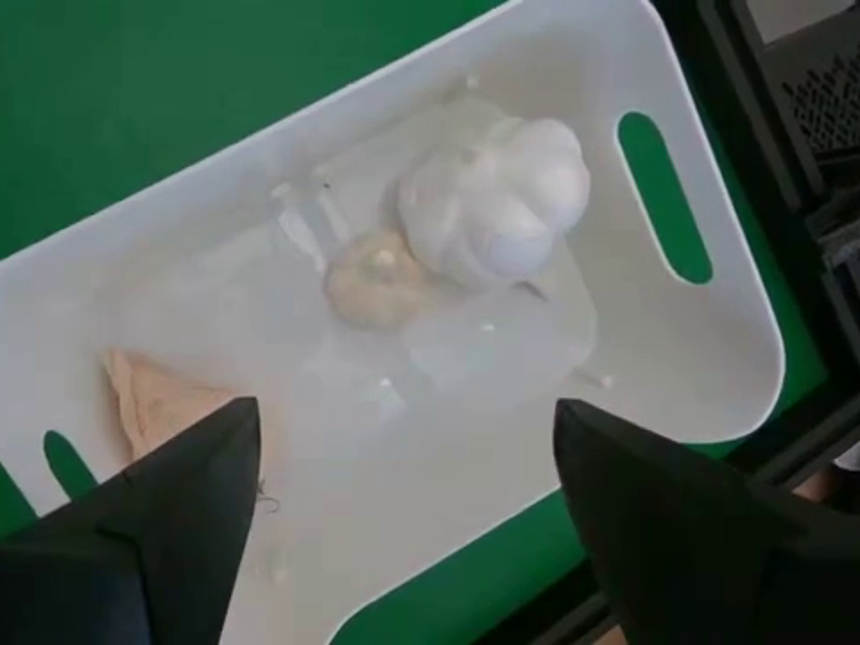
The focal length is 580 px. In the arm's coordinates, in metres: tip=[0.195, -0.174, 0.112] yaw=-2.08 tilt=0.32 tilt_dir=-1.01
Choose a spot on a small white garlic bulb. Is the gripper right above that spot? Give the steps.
Small white garlic bulb: pixel (497, 194)
Spot straight below the gripper: (331, 350)
Offset right in the picture ≈ 0.045 m
Offset up in the picture ≈ 0.054 m
Picture right, in the arm's axes = (cos(yaw), sin(yaw)) = (cos(-2.08), sin(-2.08)) = (-0.487, -0.873)
Picture up, in the arm's axes = (-sin(yaw), cos(yaw)) = (0.873, -0.487)
Move = offset right × picture right + offset up × picture up = 0.045 × (-0.487, -0.873) + 0.054 × (0.873, -0.487) = (0.025, -0.066) m
Target = tip + move = (0.195, -0.174) + (0.025, -0.066) = (0.220, -0.240) m
Length of the move = √(0.025² + (-0.066)²) = 0.071 m
Lined up (within 0.02 m)? 0.071 ≥ 0.02, so no
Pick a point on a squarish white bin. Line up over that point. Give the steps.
Squarish white bin: pixel (181, 278)
Spot straight below the gripper: (331, 350)
Offset right in the picture ≈ -0.055 m
Offset up in the picture ≈ 0.027 m
Picture right, in the arm's axes = (cos(yaw), sin(yaw)) = (cos(-2.08), sin(-2.08)) = (-0.487, -0.873)
Picture up, in the arm's axes = (-sin(yaw), cos(yaw)) = (0.873, -0.487)
Move = offset right × picture right + offset up × picture up = -0.055 × (-0.487, -0.873) + 0.027 × (0.873, -0.487) = (0.050, 0.035) m
Target = tip + move = (0.195, -0.174) + (0.050, 0.035) = (0.245, -0.139) m
Length of the move = √(0.050² + 0.035²) = 0.061 m
Lined up already (within 0.02 m)? 0.061 ≥ 0.02, so no
